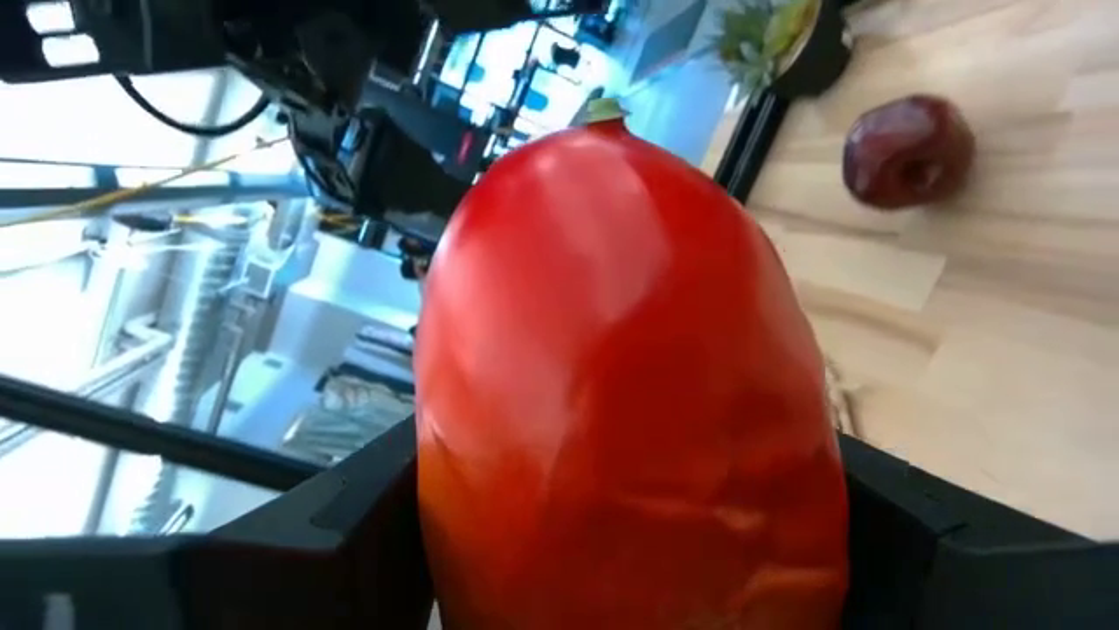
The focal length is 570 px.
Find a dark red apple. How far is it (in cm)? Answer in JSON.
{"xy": [911, 140], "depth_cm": 35.7}
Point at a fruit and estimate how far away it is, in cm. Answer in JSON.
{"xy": [635, 497], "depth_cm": 6.0}
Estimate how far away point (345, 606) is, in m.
0.058
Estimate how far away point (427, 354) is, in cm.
7.3
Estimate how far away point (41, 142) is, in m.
2.384
